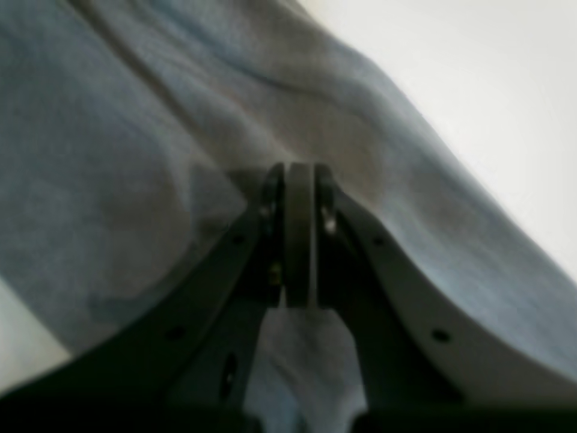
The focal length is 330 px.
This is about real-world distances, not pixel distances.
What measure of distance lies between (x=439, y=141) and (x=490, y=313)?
83 mm

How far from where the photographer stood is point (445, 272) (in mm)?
148

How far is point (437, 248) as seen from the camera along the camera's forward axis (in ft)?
0.481

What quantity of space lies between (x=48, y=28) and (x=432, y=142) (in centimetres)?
18.8

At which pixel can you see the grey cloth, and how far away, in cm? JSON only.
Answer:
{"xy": [101, 121], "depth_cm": 16.0}

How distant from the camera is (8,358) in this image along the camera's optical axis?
0.194 metres

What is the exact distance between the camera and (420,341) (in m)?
0.055

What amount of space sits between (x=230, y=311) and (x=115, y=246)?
0.129 meters

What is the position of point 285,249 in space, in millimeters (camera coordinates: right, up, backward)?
(-1, -10, -96)

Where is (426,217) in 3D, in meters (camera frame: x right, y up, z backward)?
(0.063, 0.000, -0.146)

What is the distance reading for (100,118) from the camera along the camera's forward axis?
6.31 inches

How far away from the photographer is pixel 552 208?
14.3cm

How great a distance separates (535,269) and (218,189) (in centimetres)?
15.0

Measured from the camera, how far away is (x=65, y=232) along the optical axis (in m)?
0.174

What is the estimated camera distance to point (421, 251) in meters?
0.147
